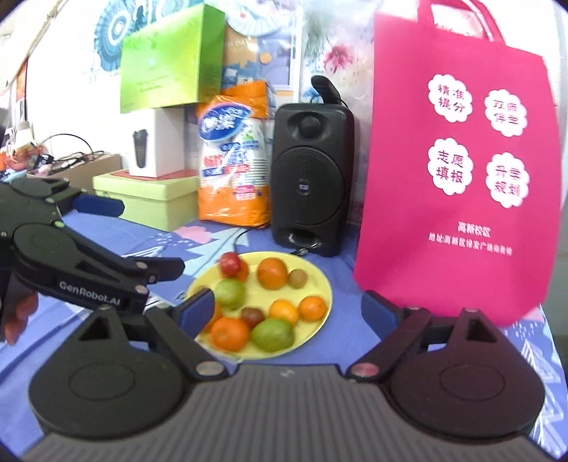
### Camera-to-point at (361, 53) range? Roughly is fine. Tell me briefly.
Estimated at 38 cm.

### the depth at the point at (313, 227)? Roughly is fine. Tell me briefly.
Close to 40 cm.

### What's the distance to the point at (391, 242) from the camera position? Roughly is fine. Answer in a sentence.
It's about 30 cm away.

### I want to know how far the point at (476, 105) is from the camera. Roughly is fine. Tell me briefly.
Somewhere near 26 cm.

